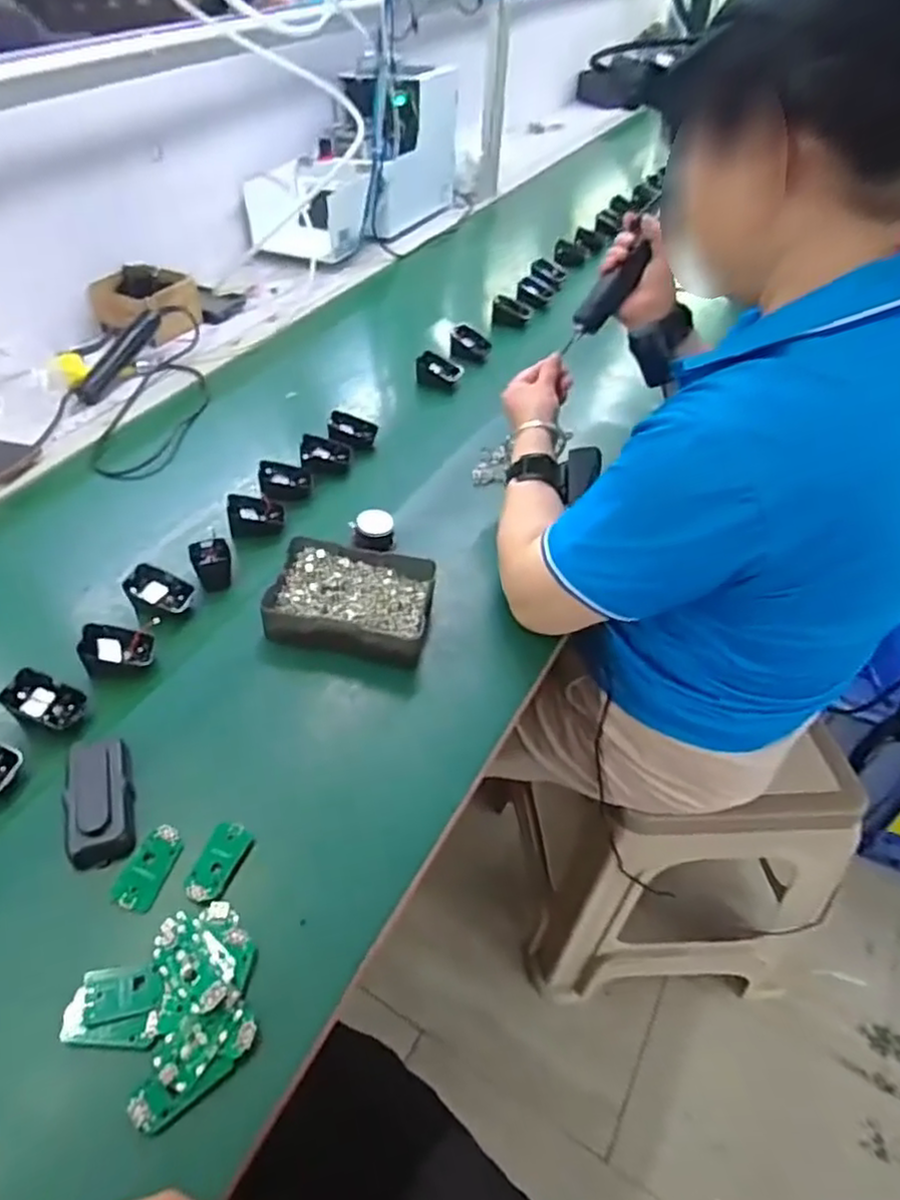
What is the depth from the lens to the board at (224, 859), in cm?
53.0
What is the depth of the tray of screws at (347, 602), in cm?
70.5
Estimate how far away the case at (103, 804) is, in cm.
55.9
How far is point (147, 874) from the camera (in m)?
0.524
